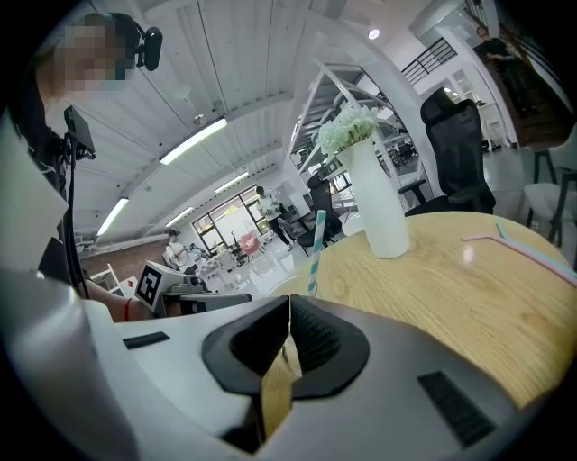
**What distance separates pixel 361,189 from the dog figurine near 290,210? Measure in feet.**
I don't see the dog figurine anywhere in the frame.

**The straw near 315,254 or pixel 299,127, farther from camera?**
Pixel 299,127

